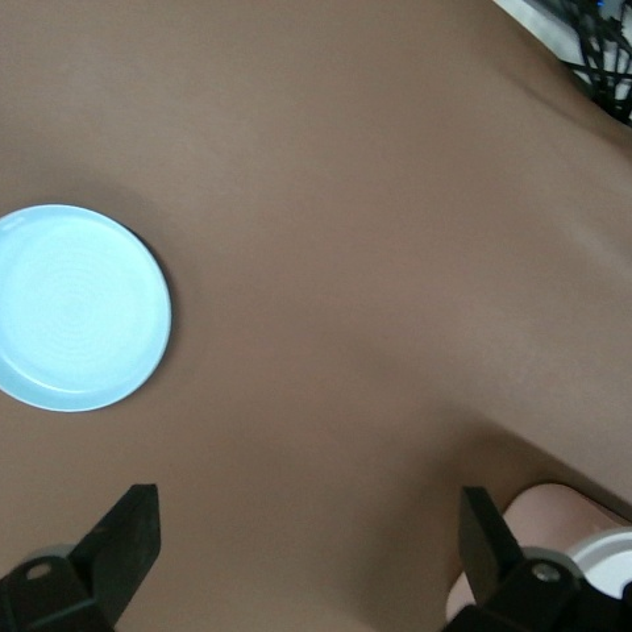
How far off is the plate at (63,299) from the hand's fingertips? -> Looks like 15.5 inches.
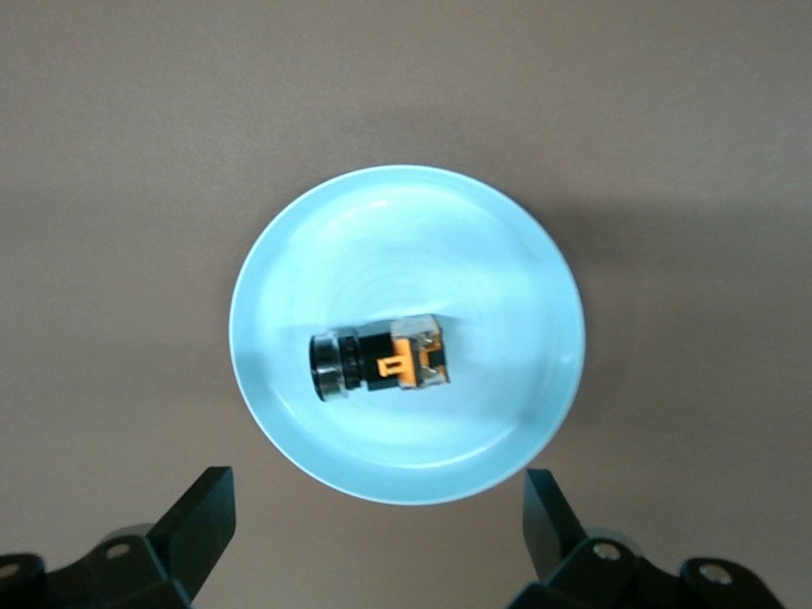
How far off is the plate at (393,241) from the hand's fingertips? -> Looks like 5.4 inches.
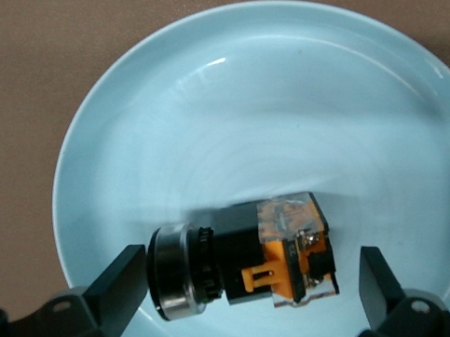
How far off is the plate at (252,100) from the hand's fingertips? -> Looks like 3.0 inches.
